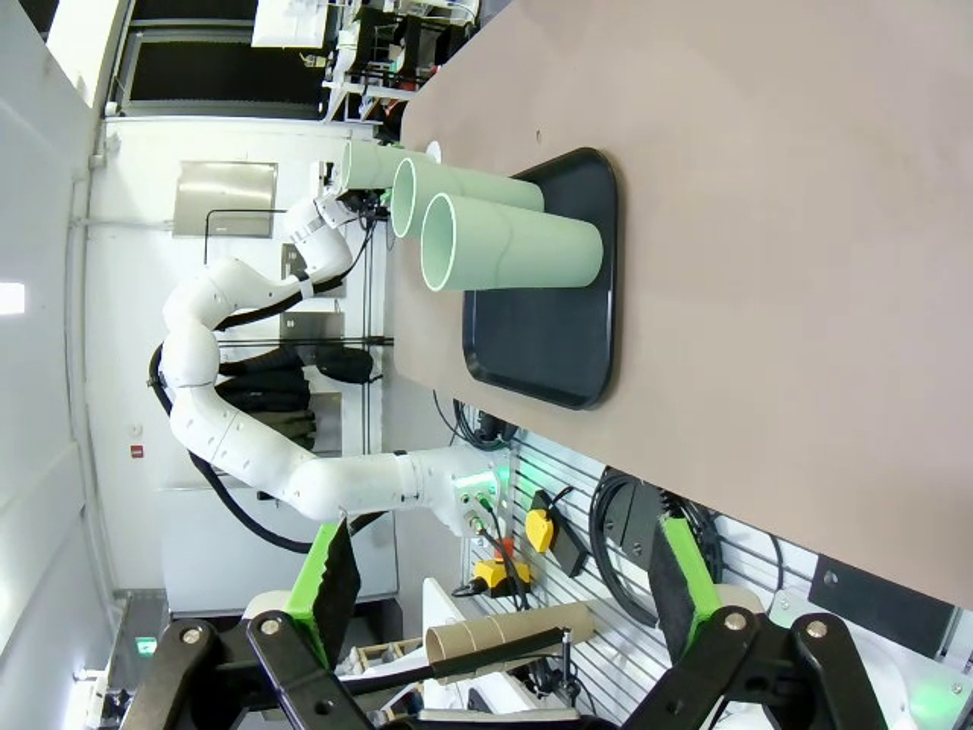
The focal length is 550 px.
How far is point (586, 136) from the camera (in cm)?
52.8
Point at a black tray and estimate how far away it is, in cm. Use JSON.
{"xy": [538, 342], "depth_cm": 63.3}
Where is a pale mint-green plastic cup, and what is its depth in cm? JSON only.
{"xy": [481, 244], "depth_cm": 44.9}
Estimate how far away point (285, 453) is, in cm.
90.5
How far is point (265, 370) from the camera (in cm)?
385.7
